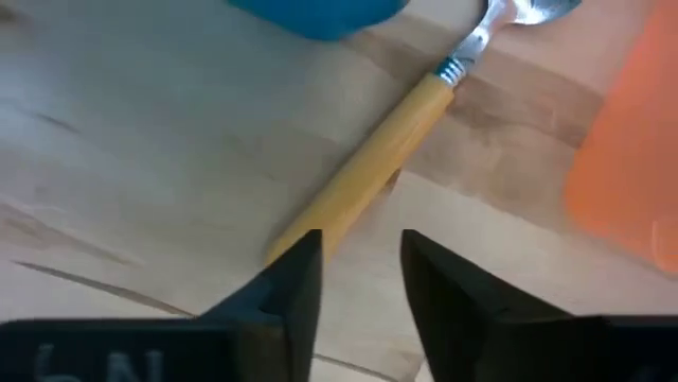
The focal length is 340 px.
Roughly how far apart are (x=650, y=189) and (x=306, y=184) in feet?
0.484

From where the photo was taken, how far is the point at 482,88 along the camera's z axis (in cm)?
13.6

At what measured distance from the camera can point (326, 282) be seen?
144mm

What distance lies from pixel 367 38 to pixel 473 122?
0.053 m

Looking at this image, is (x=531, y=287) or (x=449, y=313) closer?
(x=449, y=313)

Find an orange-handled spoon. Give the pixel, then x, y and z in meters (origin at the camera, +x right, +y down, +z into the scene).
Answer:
[370, 169], at (0.012, -0.007, 0.132)

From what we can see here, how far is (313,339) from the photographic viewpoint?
0.086m

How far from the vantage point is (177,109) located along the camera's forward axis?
0.426ft

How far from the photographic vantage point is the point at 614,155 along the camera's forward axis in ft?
0.472

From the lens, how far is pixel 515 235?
0.147m

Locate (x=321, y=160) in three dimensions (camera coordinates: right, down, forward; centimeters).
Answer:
(-0.6, -1.1, 13.6)

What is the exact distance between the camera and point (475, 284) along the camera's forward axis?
0.233 feet

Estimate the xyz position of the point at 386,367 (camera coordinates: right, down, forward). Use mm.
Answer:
(21, 79, 152)

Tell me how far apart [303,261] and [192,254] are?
3.01 inches

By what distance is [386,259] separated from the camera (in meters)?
0.144

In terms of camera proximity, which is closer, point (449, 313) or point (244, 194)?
point (449, 313)

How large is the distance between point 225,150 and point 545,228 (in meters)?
0.137
